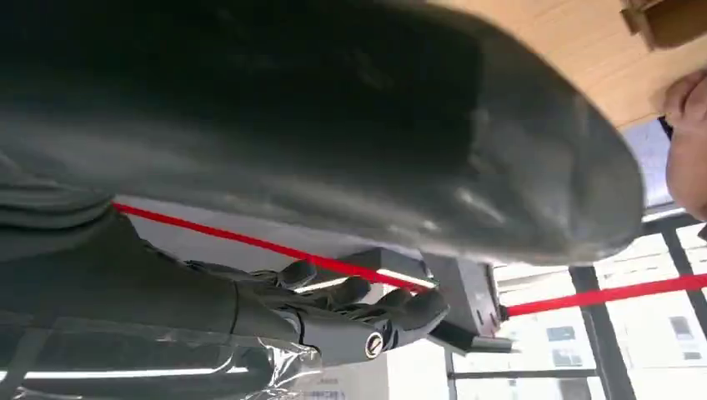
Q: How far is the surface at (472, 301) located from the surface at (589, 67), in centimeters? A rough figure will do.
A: Best guess: 91 cm.
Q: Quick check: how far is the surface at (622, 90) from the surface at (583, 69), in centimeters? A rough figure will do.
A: That's roughly 8 cm.
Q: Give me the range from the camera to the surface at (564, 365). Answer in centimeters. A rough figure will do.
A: 303 cm, roughly.
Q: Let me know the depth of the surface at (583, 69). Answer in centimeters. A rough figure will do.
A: I'd estimate 44 cm.
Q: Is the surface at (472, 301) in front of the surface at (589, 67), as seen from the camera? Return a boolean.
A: False
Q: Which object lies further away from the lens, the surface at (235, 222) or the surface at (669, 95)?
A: The surface at (235, 222).
